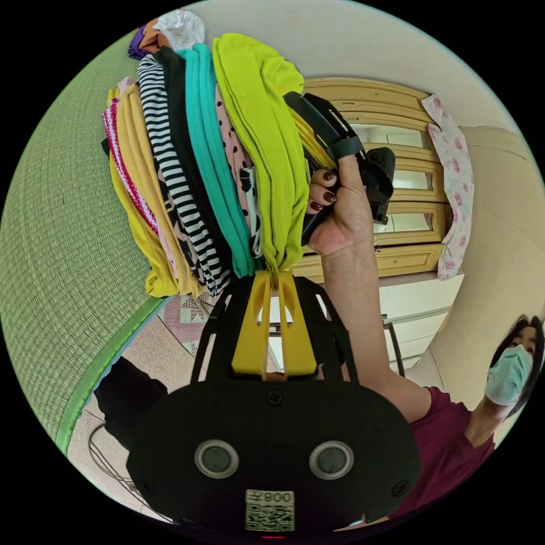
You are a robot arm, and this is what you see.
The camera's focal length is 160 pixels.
camera range to pixel column 381, row 272: 180 centimeters
lens-to-pixel column 404, row 187 distance: 125 centimeters
pixel column 313, row 340 distance to camera: 7 centimeters
pixel column 397, row 310 vs pixel column 299, row 343 farther: pixel column 397, row 310
pixel column 230, row 363 depth estimate: 6 centimeters
pixel column 326, row 338 range from camera: 7 centimeters
